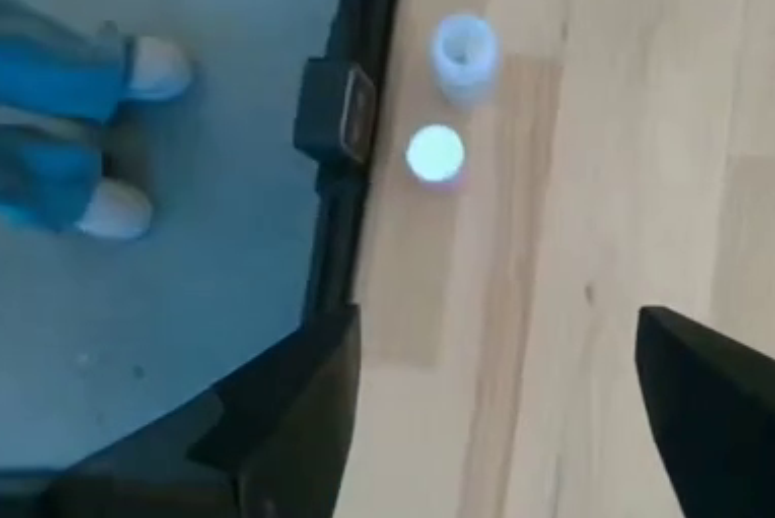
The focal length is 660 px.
What's the forward offset of the white cap at (435, 151) from the fingertips along the tool axis? (in mm) Leave out the unit.
Answer: 201
How much higher or lower than the tool line is the small bottle at (467, 43), as seen by the wrist camera? (in mm) Leave out the unit. Use signs: + is down.
Answer: -24
Where does the white cap at (435, 151) sit laterally compared with the fingertips? (in mm) Leave out the unit. Use signs: + is right.
Answer: -13
remaining gripper advance to the small bottle at (467, 43)? (in mm) Leave out the unit.
Answer: 226
